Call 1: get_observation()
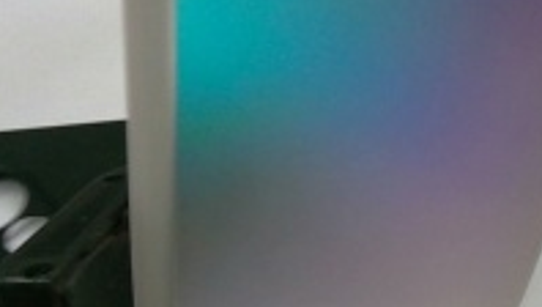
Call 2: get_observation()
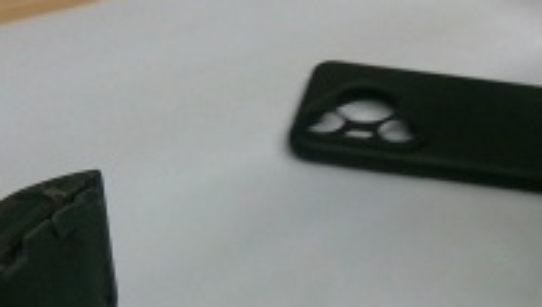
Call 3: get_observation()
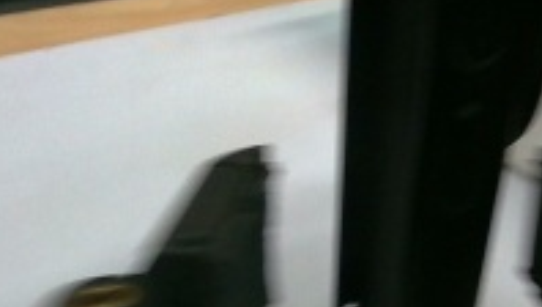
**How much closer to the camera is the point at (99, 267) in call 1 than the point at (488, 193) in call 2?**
17.8 centimetres

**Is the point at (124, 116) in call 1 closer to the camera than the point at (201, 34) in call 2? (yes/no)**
yes

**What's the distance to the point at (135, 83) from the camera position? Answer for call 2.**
~33.3 centimetres

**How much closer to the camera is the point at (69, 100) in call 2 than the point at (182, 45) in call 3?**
11.8 centimetres

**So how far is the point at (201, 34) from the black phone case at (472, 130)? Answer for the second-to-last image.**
~17.9 centimetres

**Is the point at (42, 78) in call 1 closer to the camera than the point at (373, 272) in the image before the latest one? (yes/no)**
no

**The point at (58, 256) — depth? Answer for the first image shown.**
~7.5 centimetres

